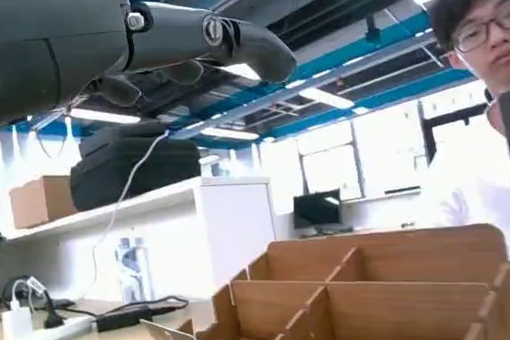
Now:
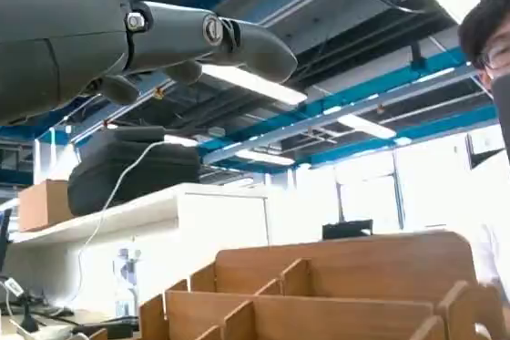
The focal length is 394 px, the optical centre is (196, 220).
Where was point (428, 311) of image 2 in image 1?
[485, 288]
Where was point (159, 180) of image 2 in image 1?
[165, 173]
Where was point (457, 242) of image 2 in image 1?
[493, 232]
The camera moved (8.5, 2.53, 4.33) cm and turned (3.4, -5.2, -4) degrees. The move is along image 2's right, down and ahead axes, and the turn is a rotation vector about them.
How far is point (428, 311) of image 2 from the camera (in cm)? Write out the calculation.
In image 1: (485, 288)
Lens distortion: small
Corrected for the turn = (485, 288) rotated by (-3.4, 5.2, 4) degrees = (542, 342)
Shift in x = 542 - 428 = 114 px
Pixels from centre = 542 - 196 = 346 px
Depth = (focal length * move right - pixels from centre * move ahead) / shift = (394 * 8.5 - 346 * 4.33) / 114 = (3349 - 1498.18) / 114 = 1850.82 / 114 = 16.2 cm
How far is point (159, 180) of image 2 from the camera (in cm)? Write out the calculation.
In image 1: (165, 173)
Lens distortion: small
Corrected for the turn = (165, 173) rotated by (-3.4, 5.2, 4) degrees = (203, 196)
Shift in x = 203 - 159 = 44 px
Pixels from centre = 203 - 196 = 7 px
Depth = (focal length * move right - pixels from centre * move ahead) / shift = (394 * 8.5 - 7 * 4.33) / 44 = (3349 - 30.31) / 44 = 3318.69 / 44 = 75.4 cm
